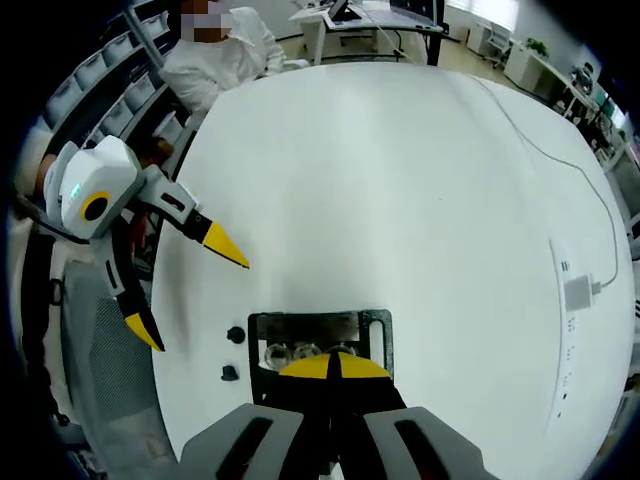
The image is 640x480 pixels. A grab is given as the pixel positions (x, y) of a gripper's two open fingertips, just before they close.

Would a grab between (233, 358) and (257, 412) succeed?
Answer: No

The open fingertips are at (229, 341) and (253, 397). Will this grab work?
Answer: No

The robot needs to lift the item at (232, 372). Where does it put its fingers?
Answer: [[223, 355], [239, 389]]

